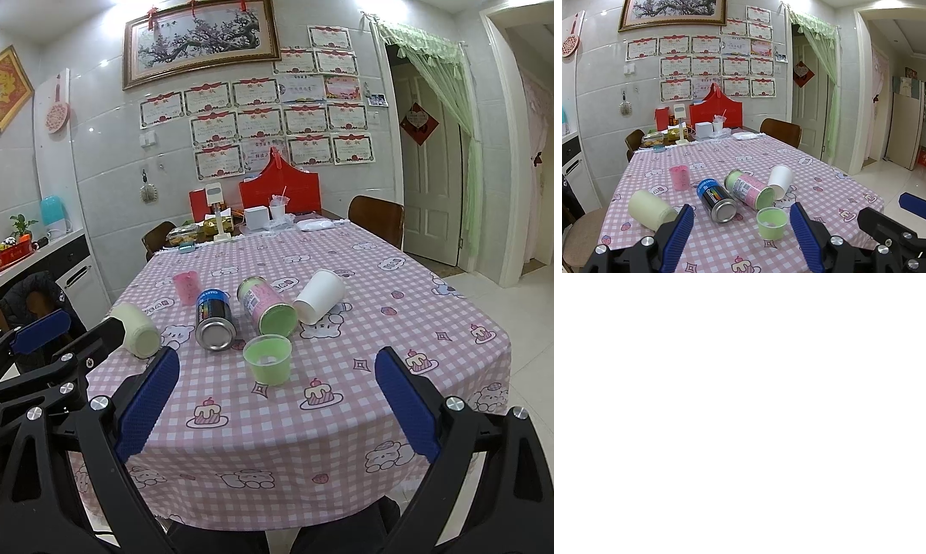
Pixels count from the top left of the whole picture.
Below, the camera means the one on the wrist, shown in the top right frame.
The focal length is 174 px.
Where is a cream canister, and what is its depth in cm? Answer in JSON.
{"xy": [650, 210], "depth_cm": 31.2}
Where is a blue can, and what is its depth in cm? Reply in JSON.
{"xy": [717, 199], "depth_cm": 35.7}
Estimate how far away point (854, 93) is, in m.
1.803
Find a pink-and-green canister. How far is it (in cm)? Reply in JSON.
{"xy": [750, 189], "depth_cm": 40.5}
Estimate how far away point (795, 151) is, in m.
0.831
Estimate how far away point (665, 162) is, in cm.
70.9
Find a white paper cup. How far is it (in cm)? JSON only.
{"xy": [780, 180], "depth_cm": 45.0}
